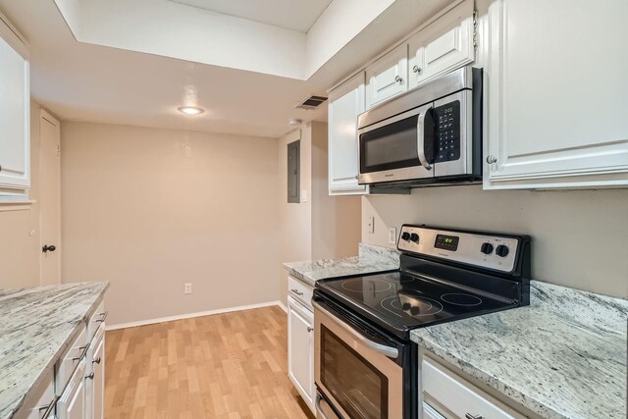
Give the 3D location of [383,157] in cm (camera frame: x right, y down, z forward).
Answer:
(35, -27, 164)

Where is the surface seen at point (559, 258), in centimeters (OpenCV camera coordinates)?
(95, 19, 123)

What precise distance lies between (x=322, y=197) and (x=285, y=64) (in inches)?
59.6

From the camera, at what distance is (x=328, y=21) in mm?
1794

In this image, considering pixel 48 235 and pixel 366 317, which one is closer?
pixel 366 317

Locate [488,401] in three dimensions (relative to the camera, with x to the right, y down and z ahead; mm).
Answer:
(464, 512, 851)

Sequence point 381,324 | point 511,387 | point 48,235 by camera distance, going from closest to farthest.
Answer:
1. point 511,387
2. point 381,324
3. point 48,235

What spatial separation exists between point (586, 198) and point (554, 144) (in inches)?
13.7

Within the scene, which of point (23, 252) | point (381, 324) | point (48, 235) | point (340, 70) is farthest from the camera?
point (48, 235)

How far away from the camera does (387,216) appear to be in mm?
2172

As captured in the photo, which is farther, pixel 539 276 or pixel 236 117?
pixel 236 117

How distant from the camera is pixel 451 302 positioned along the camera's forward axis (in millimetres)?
1359

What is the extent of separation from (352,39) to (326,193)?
1.84 meters

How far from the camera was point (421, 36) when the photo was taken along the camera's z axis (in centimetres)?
146

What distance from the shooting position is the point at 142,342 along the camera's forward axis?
3033mm

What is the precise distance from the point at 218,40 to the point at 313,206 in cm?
178

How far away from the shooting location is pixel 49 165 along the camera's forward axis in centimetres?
285

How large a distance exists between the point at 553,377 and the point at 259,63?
1984 millimetres

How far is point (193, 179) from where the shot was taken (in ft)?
12.0

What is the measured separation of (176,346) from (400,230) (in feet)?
7.70

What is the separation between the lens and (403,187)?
1912 millimetres

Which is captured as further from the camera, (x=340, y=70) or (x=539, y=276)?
(x=340, y=70)

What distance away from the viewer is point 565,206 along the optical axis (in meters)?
1.21
